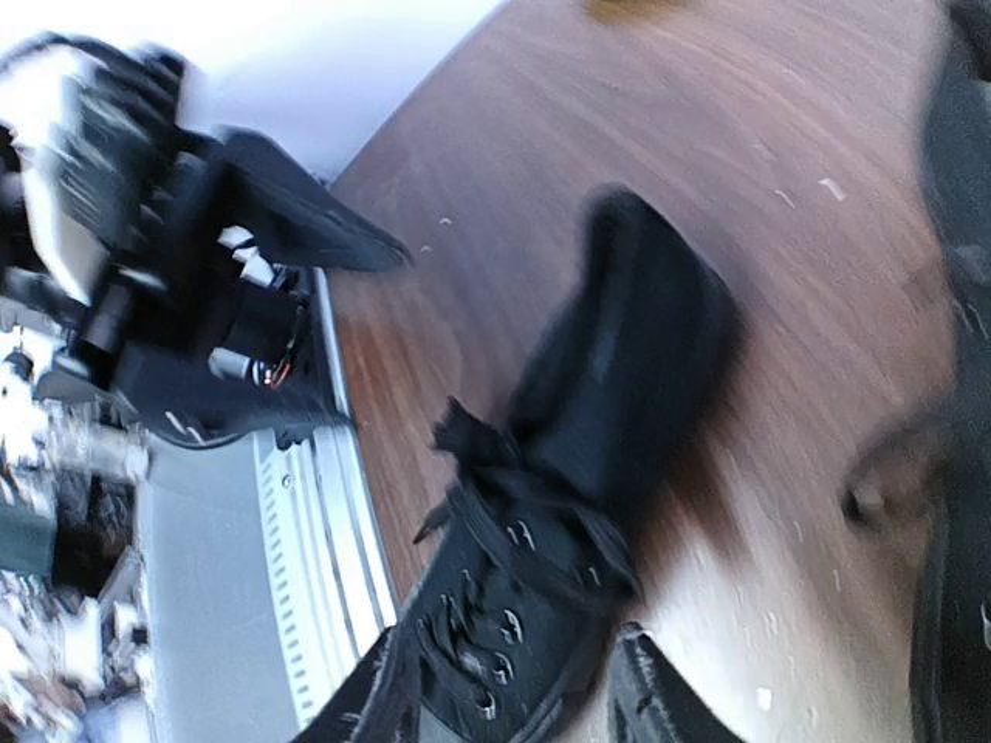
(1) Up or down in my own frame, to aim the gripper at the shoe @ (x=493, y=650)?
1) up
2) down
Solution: 2) down
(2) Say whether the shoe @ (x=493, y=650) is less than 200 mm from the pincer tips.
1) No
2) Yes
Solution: 2) Yes
